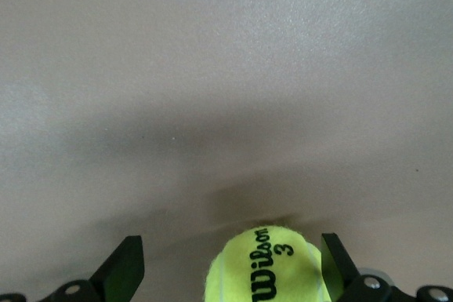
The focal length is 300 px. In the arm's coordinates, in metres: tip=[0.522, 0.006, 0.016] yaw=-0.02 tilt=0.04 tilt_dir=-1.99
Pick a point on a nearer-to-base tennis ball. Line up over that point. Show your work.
Nearer-to-base tennis ball: at (262, 275)
Where the gripper would land: (232, 241)
Gap right in the image: about 0.015 m
Gap up in the image: about 0.002 m
Image right, in the arm's axes = (cos(yaw), sin(yaw)) = (cos(-0.02), sin(-0.02)) = (1.000, -0.020)
Image up, in the arm's axes = (-sin(yaw), cos(yaw)) = (0.020, 1.000)
Move = gap right * image right + gap up * image up = 0.015 * (1.000, -0.020) + 0.002 * (0.020, 1.000) = (0.015, 0.002) m
Target = tip + move = (0.522, 0.006) + (0.015, 0.002) = (0.537, 0.008) m
Distance to move = sqrt(0.015^2 + 0.002^2) = 0.015 m
Lined up before moving (within 0.02 m)? 0.015 < 0.02, so yes
